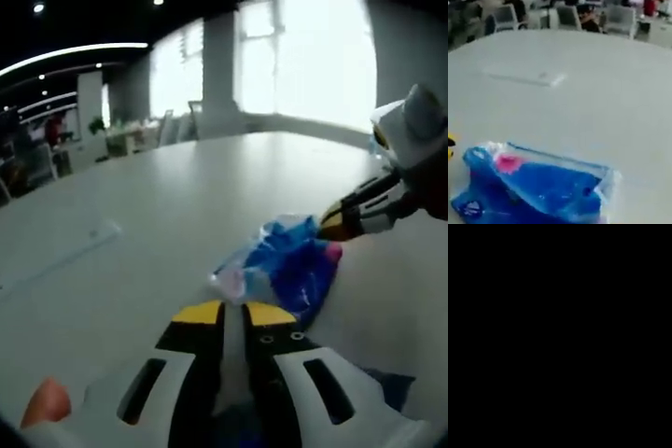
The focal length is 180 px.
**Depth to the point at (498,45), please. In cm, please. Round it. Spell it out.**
seventy centimetres

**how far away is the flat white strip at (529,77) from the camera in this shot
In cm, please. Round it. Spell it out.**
thirty-seven centimetres

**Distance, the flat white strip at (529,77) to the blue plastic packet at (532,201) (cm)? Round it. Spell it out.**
twenty-eight centimetres

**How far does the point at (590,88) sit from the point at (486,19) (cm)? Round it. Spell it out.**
three hundred thirty centimetres

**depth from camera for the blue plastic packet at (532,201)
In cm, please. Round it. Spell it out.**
twelve centimetres

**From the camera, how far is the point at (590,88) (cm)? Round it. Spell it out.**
thirty-two centimetres

